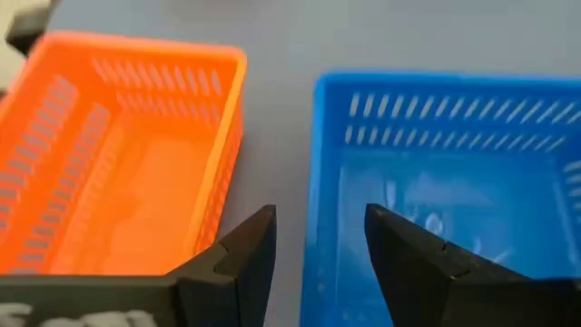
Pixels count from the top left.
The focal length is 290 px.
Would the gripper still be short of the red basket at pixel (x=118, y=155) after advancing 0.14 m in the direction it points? No
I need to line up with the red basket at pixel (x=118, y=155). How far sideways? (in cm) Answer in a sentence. Measured sideways from the fingers, the position of the red basket at pixel (x=118, y=155) is 11.7 cm left.
